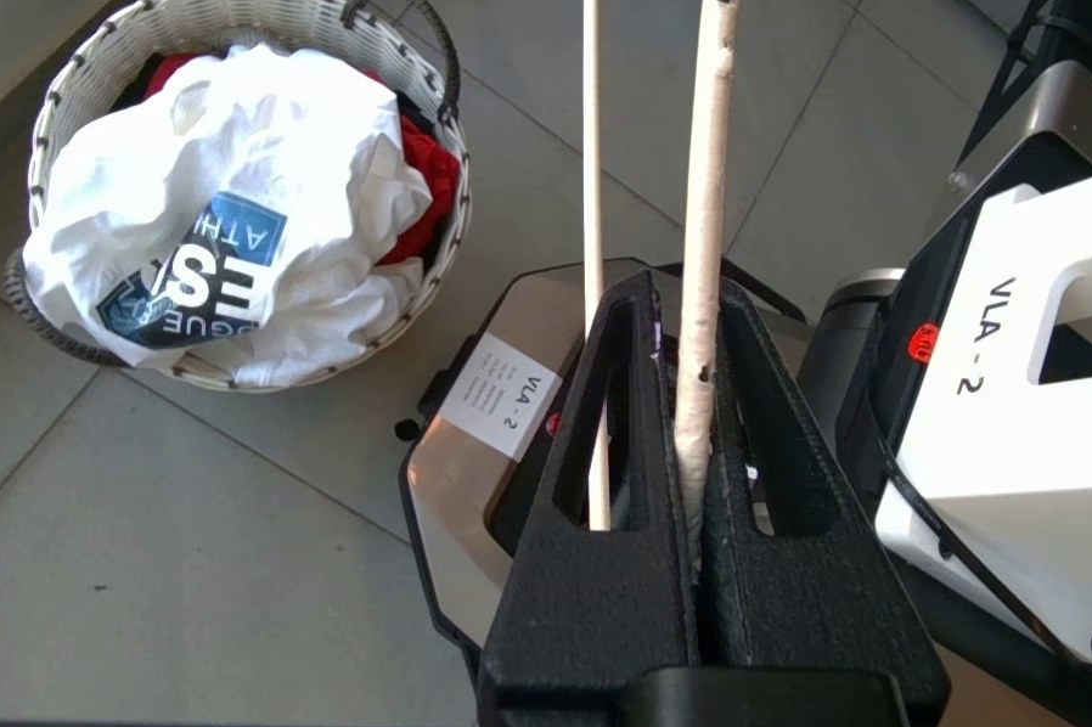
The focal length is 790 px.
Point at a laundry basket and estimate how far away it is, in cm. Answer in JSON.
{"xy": [187, 13], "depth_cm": 71.9}
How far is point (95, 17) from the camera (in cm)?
91.6
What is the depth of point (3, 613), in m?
0.83
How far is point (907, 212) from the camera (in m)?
1.41
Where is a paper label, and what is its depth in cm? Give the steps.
Pixel: (506, 384)
Edge pixels: (477, 438), (526, 354)
Size in the image = √((526 − 477)² + (438 − 354)²) = 97 px
Actual size ≈ 10.1 cm
Distance from the camera = focal length × actual size ÷ size in the image = 790 × 10.1 ÷ 97 = 82.3 cm
